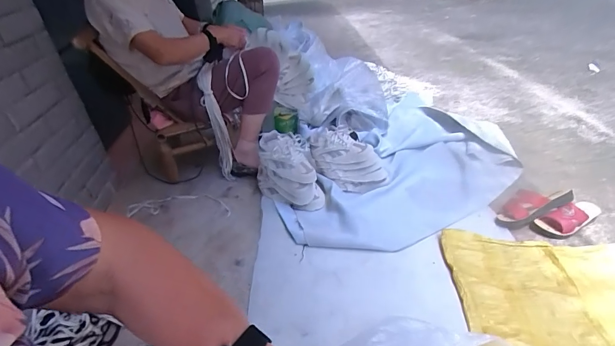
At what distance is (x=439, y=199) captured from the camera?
1.23 meters

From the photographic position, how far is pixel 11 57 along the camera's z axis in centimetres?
96.9

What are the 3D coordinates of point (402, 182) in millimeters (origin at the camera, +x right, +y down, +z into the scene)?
(346, 35, 1303)

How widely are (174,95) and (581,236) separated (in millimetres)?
1387

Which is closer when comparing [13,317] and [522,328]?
[13,317]

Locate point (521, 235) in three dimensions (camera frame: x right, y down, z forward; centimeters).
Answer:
(65.9, 19.3, 110.2)

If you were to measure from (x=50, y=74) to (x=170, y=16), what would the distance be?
1.616 feet

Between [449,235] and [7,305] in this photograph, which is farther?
[449,235]

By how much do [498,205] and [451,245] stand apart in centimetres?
27.1

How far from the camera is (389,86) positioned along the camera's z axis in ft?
6.59

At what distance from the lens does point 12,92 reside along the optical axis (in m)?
0.97

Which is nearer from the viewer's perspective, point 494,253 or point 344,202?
point 494,253

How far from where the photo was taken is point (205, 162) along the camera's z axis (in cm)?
142.5

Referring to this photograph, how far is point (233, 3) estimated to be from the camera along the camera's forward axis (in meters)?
2.60

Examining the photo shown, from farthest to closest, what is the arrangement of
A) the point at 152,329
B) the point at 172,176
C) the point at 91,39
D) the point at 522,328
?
the point at 172,176 → the point at 91,39 → the point at 522,328 → the point at 152,329

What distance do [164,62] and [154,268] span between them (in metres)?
0.99

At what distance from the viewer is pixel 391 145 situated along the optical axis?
1.49 meters

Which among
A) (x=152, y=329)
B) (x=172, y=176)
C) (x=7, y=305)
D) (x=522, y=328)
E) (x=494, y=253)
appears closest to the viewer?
(x=7, y=305)

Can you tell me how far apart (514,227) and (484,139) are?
49.7 cm

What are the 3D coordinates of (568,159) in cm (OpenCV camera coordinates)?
(105.4, -5.3, 144.2)

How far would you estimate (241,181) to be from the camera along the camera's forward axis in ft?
4.63

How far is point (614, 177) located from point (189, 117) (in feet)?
5.25

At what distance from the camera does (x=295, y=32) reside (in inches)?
76.34
